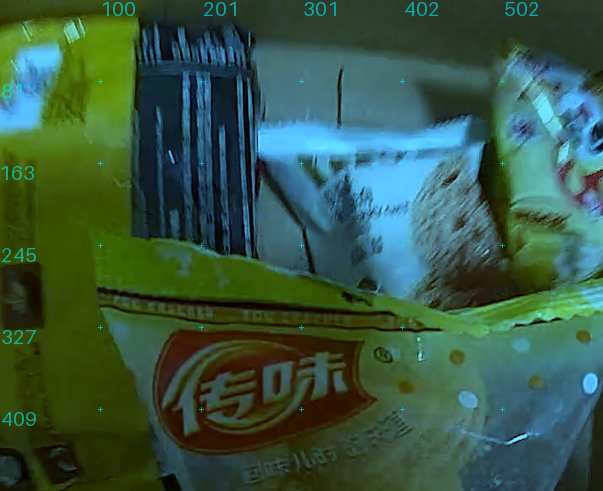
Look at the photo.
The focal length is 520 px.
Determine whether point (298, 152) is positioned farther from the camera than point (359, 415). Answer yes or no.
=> yes
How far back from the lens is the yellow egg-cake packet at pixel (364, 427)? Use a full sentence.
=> From the viewpoint of this photo, the yellow egg-cake packet at pixel (364, 427) is 0.064 m away.
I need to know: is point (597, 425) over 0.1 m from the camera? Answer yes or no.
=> yes
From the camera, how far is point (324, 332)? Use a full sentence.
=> The scene depth at point (324, 332) is 0.065 m.
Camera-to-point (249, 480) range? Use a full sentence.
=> From where the picture was taken, point (249, 480) is about 0.066 m away.
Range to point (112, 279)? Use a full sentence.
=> The distance from the camera to point (112, 279) is 0.066 m.
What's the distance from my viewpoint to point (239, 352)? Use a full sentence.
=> The scene depth at point (239, 352) is 0.066 m.
